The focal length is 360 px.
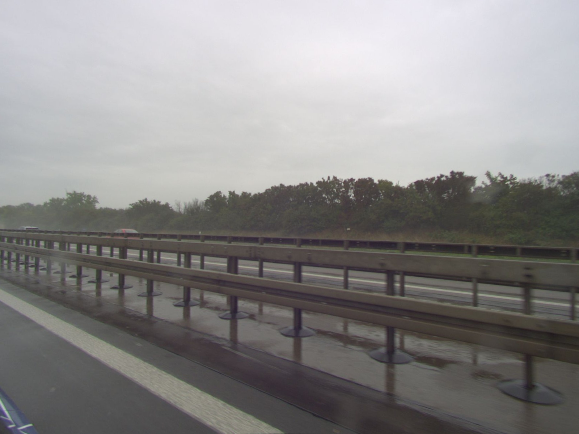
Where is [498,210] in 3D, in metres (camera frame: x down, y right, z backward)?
(-0.47, 15.14, -26.42)

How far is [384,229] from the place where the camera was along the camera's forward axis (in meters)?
30.9

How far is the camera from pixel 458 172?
29634 millimetres

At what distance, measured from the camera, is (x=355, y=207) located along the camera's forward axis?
115ft

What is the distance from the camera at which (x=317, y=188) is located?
35.0 meters

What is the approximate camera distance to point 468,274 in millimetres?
3382

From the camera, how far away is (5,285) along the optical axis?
8.92m

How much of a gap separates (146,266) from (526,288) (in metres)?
13.1

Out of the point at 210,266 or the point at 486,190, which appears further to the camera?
the point at 486,190

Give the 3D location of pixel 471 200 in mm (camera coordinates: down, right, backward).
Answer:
(-1255, 14329, -28698)

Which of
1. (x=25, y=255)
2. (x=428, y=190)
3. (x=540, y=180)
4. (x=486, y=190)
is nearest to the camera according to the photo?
(x=25, y=255)

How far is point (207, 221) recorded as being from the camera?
45.4 metres

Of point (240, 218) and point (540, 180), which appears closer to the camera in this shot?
point (540, 180)

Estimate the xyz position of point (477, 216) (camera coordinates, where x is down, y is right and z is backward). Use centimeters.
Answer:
(-1, 1346, -2622)

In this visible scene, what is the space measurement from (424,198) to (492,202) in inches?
193

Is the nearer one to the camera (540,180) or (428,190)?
(540,180)

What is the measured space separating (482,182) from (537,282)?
99.4 feet

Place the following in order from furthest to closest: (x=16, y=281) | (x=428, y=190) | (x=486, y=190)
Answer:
(x=428, y=190) → (x=486, y=190) → (x=16, y=281)

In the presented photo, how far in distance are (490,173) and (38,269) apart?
30.5 m

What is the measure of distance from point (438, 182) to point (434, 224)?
3600mm

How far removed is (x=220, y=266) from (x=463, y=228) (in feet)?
66.2

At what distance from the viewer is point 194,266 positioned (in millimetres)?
13523

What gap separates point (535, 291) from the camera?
309 cm
